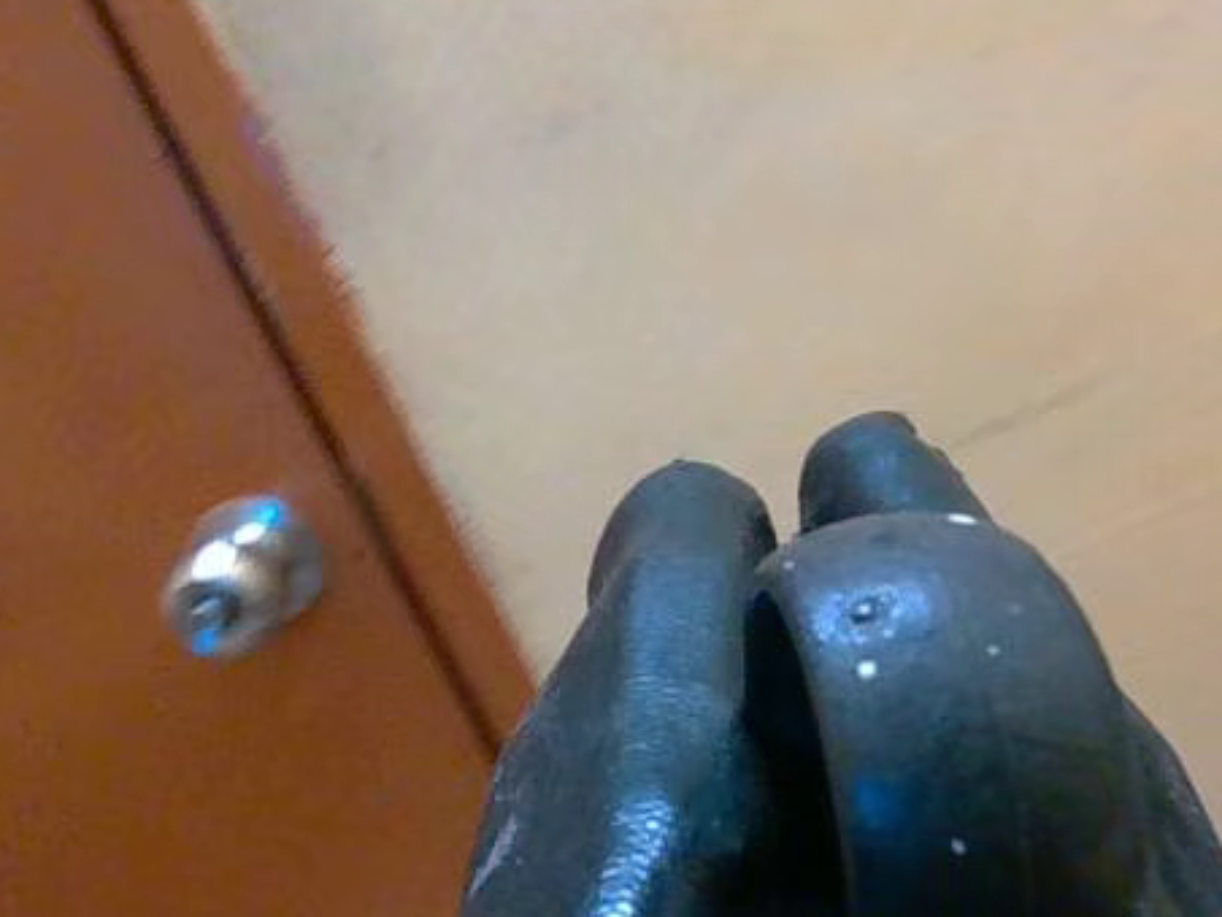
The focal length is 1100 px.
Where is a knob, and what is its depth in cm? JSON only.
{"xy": [252, 572], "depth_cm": 45.3}
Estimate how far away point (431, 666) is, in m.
0.497
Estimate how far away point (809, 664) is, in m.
0.059
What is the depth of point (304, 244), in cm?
42.6
